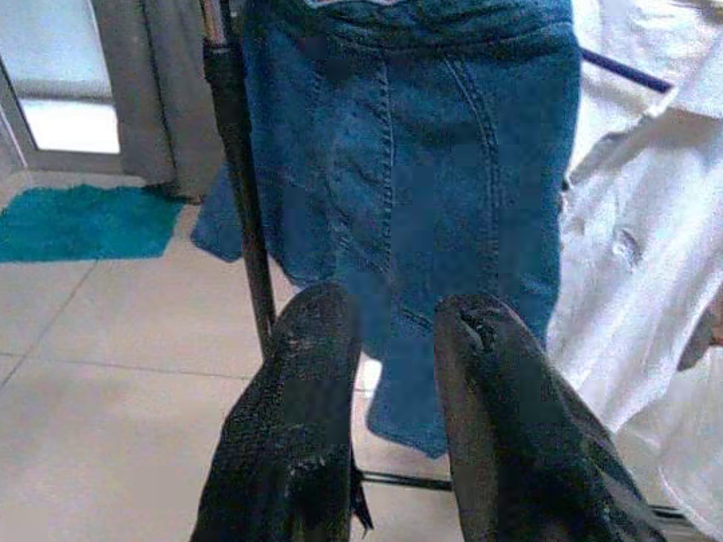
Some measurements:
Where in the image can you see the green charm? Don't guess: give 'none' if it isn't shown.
none

